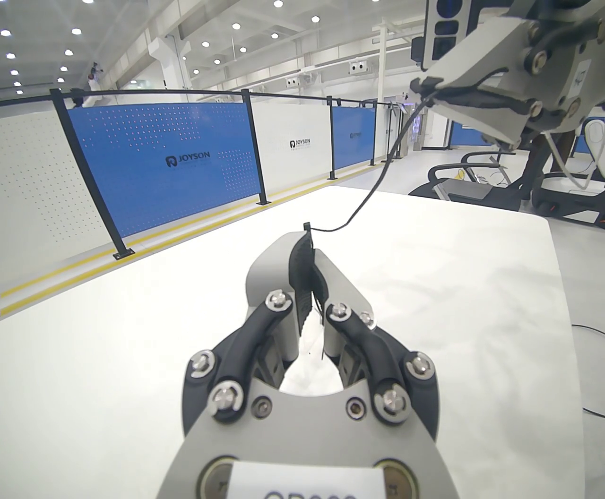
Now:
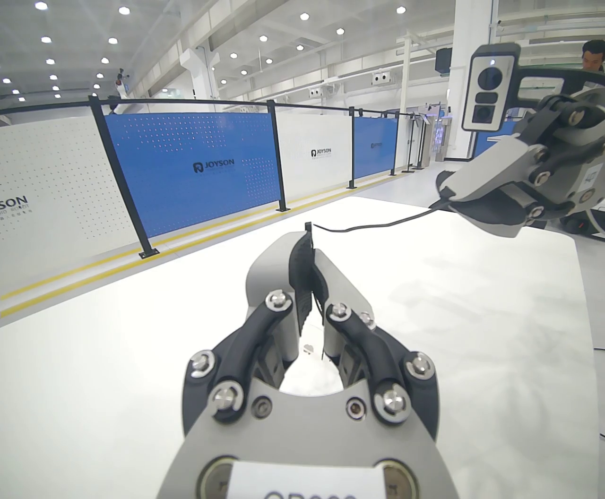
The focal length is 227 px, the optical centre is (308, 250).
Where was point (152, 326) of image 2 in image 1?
[121, 328]
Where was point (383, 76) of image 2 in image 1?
[359, 65]
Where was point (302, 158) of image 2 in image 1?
[281, 149]
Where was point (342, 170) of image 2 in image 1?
[322, 161]
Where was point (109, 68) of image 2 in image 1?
[74, 60]
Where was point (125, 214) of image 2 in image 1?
[94, 214]
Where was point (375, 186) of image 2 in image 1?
[355, 177]
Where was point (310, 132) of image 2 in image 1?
[288, 122]
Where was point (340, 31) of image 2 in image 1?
[315, 19]
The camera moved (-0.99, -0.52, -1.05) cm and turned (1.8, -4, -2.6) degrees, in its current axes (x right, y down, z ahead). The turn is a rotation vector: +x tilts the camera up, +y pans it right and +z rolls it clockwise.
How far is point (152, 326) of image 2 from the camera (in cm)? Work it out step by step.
Same point in image 1: (121, 328)
Lens distortion: too large to triangulate
Estimated depth: about 29.5 cm
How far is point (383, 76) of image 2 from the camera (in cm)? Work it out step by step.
Same point in image 1: (359, 65)
Lens distortion: too large to triangulate
Estimated depth: about 629.0 cm
